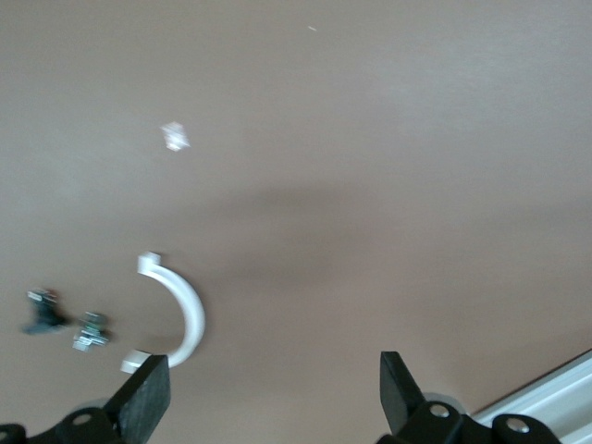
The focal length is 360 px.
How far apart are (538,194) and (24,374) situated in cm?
81.2

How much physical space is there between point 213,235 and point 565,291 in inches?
18.06

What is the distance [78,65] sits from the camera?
18.03 inches

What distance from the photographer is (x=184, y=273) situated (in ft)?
1.676

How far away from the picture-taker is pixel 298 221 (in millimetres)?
470

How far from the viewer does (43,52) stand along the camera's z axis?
46.0cm

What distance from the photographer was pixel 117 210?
0.501 meters

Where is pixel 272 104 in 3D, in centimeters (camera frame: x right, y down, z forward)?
(-3.2, -14.8, 43.9)

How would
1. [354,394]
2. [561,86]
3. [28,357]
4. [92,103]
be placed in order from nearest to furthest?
[561,86] → [92,103] → [354,394] → [28,357]

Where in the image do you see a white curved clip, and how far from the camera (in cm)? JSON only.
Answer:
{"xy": [193, 316], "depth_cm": 50.9}

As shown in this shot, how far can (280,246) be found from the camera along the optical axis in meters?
0.481

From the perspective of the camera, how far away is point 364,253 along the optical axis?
1.536 ft

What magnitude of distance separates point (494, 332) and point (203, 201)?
0.423m

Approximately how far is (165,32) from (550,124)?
0.466 metres

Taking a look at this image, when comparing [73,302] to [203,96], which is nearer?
[203,96]

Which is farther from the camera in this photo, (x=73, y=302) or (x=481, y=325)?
(x=73, y=302)

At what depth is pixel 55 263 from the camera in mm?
534

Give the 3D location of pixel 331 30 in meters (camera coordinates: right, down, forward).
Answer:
(0.038, -0.225, 0.410)
